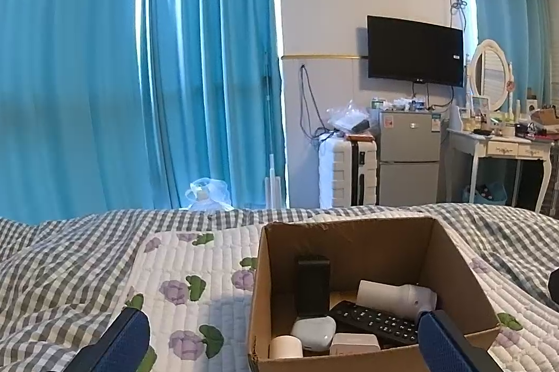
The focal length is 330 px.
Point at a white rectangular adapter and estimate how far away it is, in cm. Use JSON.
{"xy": [357, 344], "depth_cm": 29.5}
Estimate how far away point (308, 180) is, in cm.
225.3
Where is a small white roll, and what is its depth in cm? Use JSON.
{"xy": [286, 346], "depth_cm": 31.5}
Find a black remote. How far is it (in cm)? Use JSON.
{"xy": [375, 322], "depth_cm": 34.7}
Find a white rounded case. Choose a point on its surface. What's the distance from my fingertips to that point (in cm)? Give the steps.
Where the fingertips would meet: at (281, 303), depth ≈ 13.1 cm
White rounded case: at (314, 328), depth ≈ 34.7 cm
Forward = object depth − fingertip depth = 34.7 − 13.1 = 21.6 cm
Right of the fingertips ≈ 3.6 cm
Down from the fingertips ≈ 8.7 cm
Total distance = √(forward² + right² + down²) = √(21.6² + 3.6² + 8.7²) = 23.6 cm
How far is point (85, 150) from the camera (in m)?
1.29
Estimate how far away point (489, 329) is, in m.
0.23
